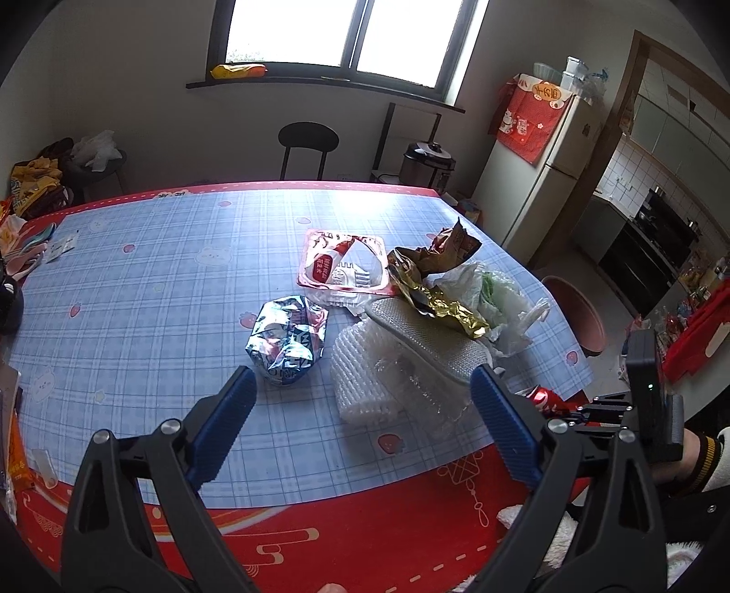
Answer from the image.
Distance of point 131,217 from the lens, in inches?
About 17.0 in.

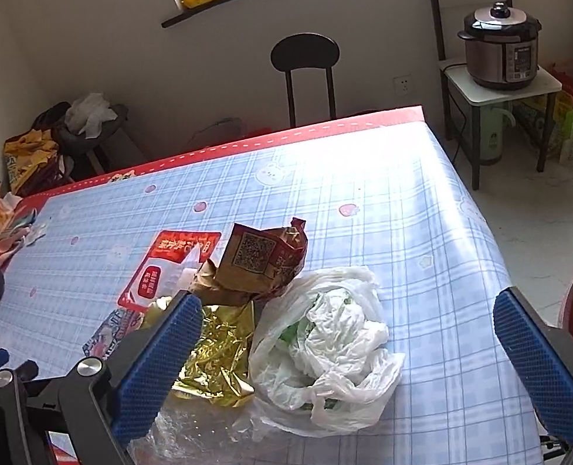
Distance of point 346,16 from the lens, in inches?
About 46.6 in.

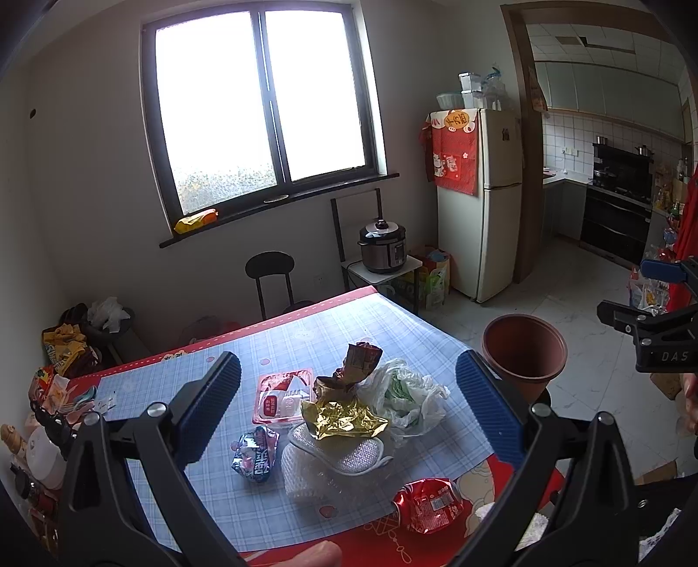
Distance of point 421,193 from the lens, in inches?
About 76.3 in.

